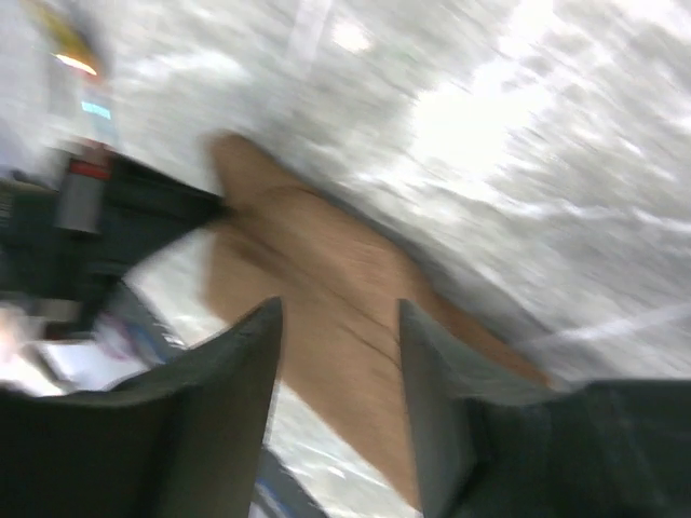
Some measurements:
nearer item, the point at <364, 355> vs the point at <392, 30> ... The point at <392, 30>
the point at <659, 114> camera range ... 14.0 centimetres
farthest of the point at <190, 213> and the point at <446, 192> ... The point at <190, 213>
depth reading for the point at <487, 133> ... 17.6 centimetres
Euclidean the point at <190, 213>–the point at <364, 355> ... 14.0 centimetres
